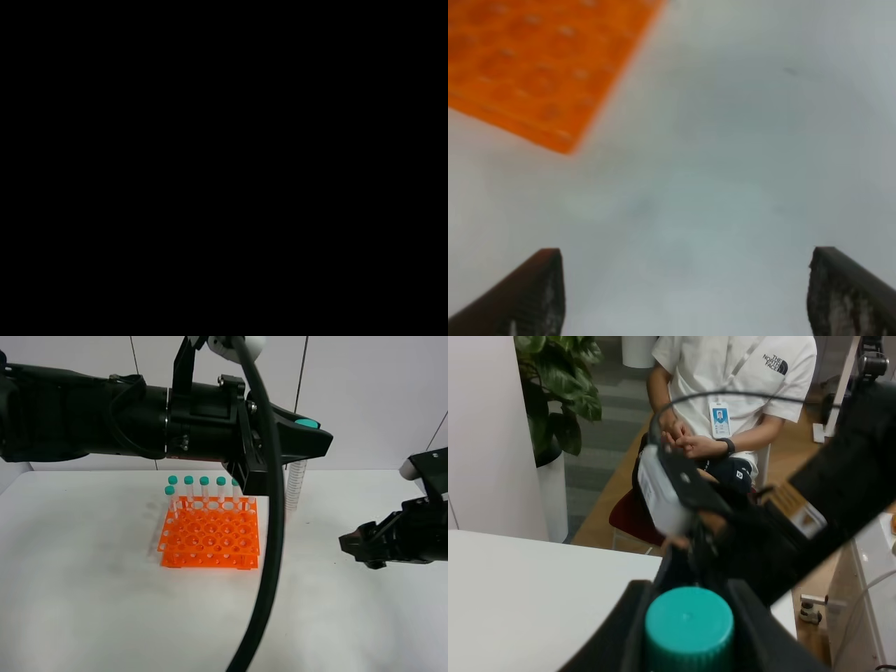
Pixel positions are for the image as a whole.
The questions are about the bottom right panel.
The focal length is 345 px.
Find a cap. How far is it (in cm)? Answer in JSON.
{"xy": [687, 625], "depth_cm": 8.3}
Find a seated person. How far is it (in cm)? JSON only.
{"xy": [728, 399], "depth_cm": 120.0}
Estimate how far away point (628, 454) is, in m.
2.368
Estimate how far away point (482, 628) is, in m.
0.483
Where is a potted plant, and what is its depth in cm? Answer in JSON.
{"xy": [561, 385], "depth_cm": 120.4}
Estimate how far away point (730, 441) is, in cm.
114.9
